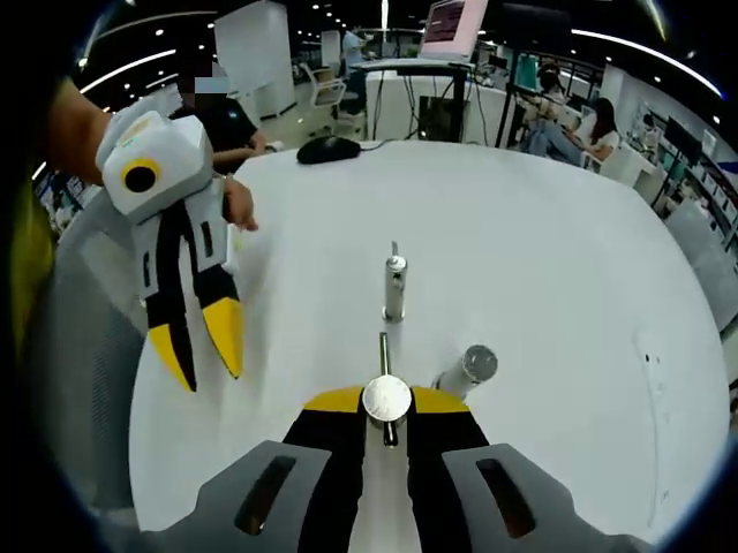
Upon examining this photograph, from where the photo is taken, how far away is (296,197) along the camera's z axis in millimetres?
308

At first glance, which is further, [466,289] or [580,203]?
[580,203]

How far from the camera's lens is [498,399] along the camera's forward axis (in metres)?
0.151

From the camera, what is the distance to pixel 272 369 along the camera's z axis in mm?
169

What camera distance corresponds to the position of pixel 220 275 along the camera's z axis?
0.125 m

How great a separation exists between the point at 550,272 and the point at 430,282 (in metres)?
0.144

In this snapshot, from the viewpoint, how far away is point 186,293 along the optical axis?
0.699ft

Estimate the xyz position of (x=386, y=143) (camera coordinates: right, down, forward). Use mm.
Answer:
(15, -267, 419)

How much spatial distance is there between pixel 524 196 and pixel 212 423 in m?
0.467

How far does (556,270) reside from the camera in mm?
225

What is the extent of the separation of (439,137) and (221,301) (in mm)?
2352

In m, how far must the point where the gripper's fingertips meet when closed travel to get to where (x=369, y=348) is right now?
0.058

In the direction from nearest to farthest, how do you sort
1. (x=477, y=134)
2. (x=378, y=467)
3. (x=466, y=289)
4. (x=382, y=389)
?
1. (x=382, y=389)
2. (x=378, y=467)
3. (x=466, y=289)
4. (x=477, y=134)

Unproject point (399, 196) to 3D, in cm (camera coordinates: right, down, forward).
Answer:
(2.6, -11.0, 30.2)

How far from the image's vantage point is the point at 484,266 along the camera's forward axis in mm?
229

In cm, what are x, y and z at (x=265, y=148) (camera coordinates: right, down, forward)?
(-49.9, -58.8, 87.6)

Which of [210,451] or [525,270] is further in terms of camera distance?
[525,270]

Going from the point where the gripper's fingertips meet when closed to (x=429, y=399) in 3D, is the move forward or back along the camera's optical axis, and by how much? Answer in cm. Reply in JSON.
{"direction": "back", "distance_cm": 2.7}

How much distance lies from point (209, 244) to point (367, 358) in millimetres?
137

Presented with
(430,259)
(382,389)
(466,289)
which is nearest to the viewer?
(382,389)

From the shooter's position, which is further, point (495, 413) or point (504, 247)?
point (504, 247)

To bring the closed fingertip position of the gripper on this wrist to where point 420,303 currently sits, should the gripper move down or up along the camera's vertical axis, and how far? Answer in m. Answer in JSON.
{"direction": "up", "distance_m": 0.043}

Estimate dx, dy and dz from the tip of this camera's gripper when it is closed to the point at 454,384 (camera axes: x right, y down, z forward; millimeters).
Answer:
(39, -3, 1)

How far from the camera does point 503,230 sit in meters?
0.262

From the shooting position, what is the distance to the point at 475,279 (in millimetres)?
219

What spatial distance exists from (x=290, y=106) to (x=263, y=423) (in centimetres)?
474.3

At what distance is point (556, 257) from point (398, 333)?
0.704ft
